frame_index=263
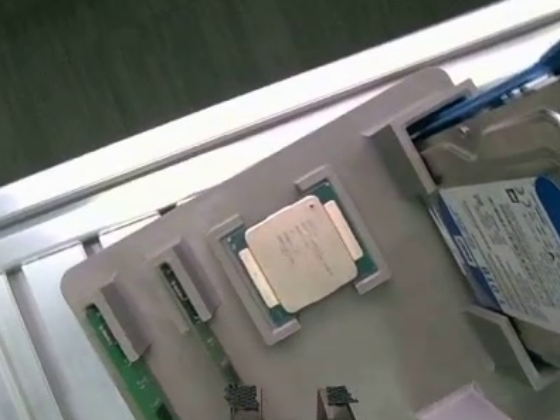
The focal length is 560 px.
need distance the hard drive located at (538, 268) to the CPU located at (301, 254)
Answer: 0.099 meters
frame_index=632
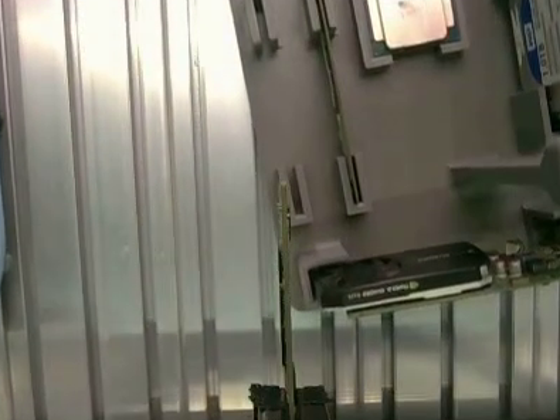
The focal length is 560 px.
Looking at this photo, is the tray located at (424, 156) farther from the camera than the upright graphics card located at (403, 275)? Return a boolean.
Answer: true
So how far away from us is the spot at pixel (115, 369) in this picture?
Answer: 0.370 meters
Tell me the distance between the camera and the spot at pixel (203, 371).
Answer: 0.373 meters
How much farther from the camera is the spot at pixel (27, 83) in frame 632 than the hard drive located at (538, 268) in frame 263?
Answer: 0.178 meters
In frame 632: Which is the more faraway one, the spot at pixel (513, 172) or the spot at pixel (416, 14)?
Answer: the spot at pixel (416, 14)
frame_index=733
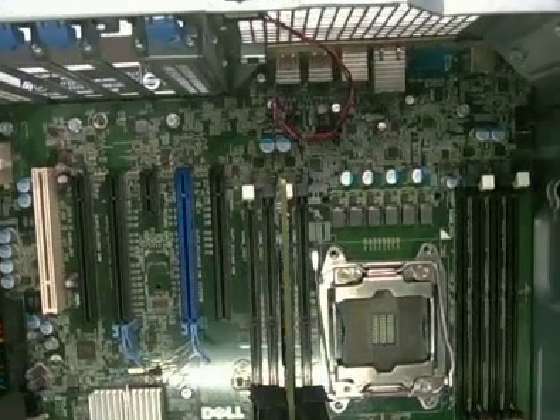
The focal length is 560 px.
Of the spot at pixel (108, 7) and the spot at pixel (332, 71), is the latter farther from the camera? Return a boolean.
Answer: true
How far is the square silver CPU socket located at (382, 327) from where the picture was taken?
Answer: 0.338 meters
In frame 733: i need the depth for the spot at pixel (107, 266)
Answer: 0.337 meters
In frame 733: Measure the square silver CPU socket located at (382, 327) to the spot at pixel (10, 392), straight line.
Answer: 0.219 meters
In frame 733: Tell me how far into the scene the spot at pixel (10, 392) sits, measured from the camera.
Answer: 0.308 meters
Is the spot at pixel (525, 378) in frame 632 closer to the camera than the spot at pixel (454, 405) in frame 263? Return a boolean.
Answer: false
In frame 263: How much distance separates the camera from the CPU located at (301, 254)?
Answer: 0.247 meters
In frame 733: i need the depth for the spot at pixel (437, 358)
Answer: 0.341 meters
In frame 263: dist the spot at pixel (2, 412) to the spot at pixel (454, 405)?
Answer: 0.217 meters
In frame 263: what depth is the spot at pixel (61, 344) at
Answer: 0.263 meters
